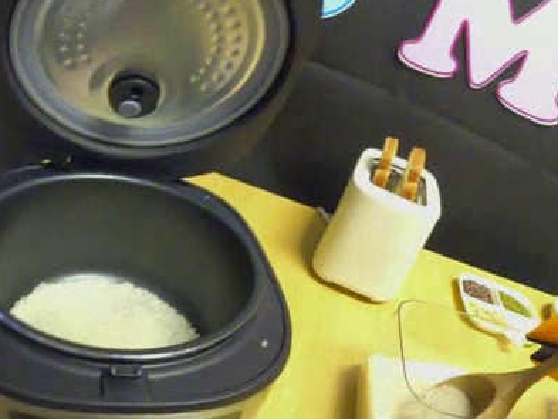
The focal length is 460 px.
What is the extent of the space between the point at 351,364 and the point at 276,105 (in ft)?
1.031

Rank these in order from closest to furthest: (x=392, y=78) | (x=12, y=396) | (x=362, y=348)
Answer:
(x=12, y=396)
(x=362, y=348)
(x=392, y=78)

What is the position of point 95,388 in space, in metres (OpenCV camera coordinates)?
(-0.087, 0.095, 0.186)

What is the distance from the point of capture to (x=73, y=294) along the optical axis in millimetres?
346

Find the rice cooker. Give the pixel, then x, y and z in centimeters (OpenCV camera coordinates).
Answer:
(108, 333), at (-13.3, 10.8, 32.3)

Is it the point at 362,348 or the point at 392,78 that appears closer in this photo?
the point at 362,348

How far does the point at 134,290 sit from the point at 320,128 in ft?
1.740

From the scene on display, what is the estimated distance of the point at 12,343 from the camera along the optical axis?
189 mm

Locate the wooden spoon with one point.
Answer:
[493,392]

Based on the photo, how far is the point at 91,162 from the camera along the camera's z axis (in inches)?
13.97

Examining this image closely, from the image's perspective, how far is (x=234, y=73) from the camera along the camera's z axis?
33.6 cm

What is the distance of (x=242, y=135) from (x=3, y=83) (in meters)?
0.199

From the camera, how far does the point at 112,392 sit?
0.615 feet

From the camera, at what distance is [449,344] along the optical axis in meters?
0.533

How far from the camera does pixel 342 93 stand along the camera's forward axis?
778 millimetres

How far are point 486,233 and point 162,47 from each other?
754 mm

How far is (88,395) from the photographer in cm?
18.1

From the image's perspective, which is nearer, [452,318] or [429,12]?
[452,318]

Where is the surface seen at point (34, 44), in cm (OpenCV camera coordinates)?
(-17.6, -13.7, 27.4)
